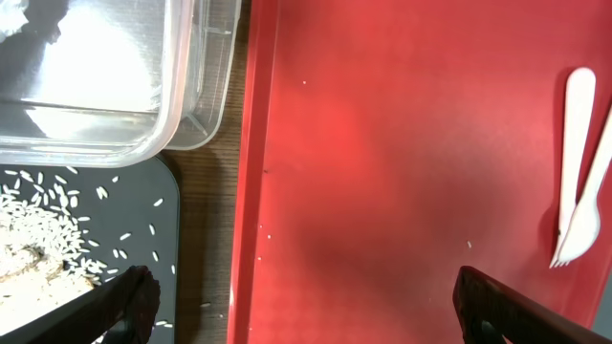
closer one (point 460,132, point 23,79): point 23,79
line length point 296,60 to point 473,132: 0.13 m
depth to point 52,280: 0.19 m
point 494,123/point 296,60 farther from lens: point 494,123
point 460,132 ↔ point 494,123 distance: 0.03 m
